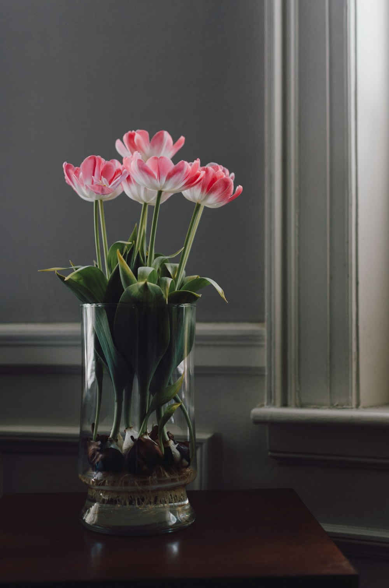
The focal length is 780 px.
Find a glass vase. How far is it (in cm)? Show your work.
Location: (137, 417)
Endpoints: (135, 533), (139, 304)
Size in the image = sqrt((139 - 135)^2 + (533 - 304)^2) = 229 px
Actual size ≈ 27.9 cm
Depth = focal length * actual size / size in the image = 780 * 27.9 / 229 = 95.0 cm
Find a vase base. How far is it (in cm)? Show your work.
Location: (137, 512)
Endpoints: (80, 514), (194, 511)
Size in the image = sqrt((194 - 80)^2 + (514 - 511)^2) = 114 px
Actual size ≈ 13.7 cm
Depth = focal length * actual size / size in the image = 780 * 13.7 / 114 = 93.7 cm
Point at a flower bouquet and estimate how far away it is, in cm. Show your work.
Location: (140, 338)
Endpoints: (132, 532), (146, 133)
Size in the image = sqrt((146 - 132)^2 + (532 - 133)^2) = 399 px
Actual size ≈ 48.9 cm
Depth = focal length * actual size / size in the image = 780 * 48.9 / 399 = 95.6 cm
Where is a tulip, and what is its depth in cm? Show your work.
Location: (210, 199)
Endpoints: (177, 287), (223, 167)
Size in the image = sqrt((223 - 177)^2 + (287 - 167)^2) = 129 px
Actual size ≈ 15.9 cm
Depth = focal length * actual size / size in the image = 780 * 15.9 / 129 = 96.1 cm
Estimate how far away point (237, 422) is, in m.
1.23
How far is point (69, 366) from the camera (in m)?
1.29
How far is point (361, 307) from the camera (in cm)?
118.1
